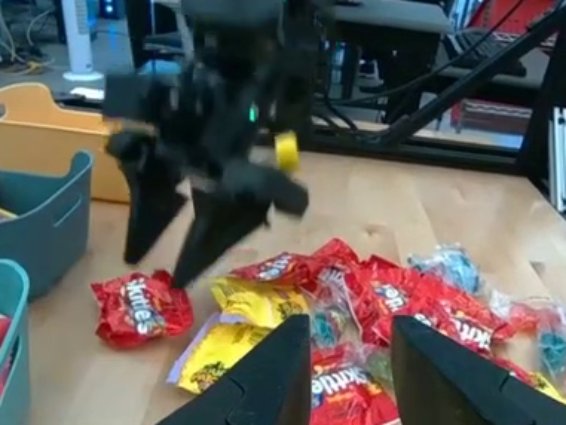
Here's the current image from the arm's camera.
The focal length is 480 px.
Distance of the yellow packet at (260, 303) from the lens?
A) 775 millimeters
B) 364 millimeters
B) 364 millimeters
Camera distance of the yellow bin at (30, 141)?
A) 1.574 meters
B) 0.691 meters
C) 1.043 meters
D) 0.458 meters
D) 0.458 meters
